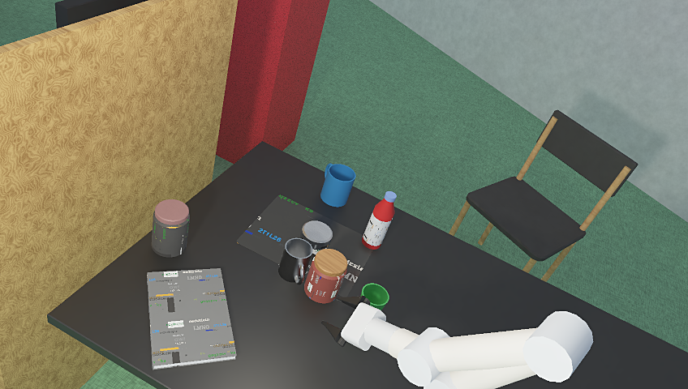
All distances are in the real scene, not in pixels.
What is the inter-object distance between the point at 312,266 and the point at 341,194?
1.186 feet

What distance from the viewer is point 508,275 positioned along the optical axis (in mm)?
1572

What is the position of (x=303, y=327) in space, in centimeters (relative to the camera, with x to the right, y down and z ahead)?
(-9.5, 30.9, 123.9)

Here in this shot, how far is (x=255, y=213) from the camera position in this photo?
1.49 metres

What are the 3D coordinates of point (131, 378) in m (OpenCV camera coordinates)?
(-0.729, 0.632, 1.839)

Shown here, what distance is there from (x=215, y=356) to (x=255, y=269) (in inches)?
10.80

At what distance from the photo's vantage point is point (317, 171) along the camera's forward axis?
1715 mm

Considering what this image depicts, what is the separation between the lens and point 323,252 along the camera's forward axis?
1.28 meters

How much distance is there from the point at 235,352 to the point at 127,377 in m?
0.92

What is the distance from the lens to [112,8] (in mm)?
2400

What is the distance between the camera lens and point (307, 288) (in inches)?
51.22

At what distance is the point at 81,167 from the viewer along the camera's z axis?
4.115 feet

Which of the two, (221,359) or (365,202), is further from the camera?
(365,202)

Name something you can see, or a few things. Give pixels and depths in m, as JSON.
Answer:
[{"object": "book", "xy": [188, 318], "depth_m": 1.160}, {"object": "can", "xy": [316, 234], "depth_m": 1.437}, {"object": "mug", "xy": [337, 188], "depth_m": 1.560}, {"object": "jar", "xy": [170, 228], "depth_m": 1.224}]

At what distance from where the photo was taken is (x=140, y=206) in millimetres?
1585

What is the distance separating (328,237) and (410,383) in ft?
1.43

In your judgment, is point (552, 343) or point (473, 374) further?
point (473, 374)

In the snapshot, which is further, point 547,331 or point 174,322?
point 174,322
